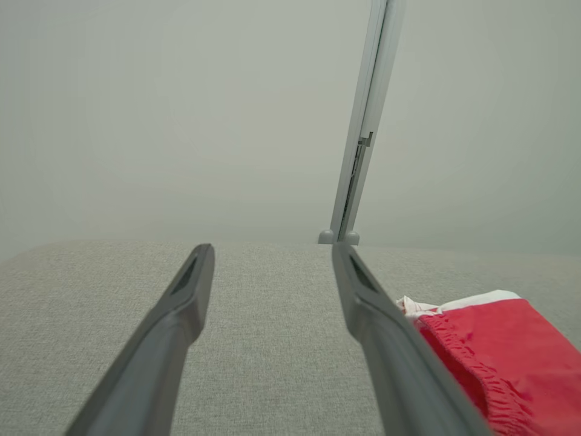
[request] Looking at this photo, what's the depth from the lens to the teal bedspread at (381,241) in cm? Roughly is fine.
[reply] teal bedspread not visible
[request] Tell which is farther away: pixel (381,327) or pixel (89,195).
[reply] pixel (89,195)
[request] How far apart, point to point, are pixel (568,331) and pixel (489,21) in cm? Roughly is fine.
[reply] about 63 cm
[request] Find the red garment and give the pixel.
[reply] (509,357)
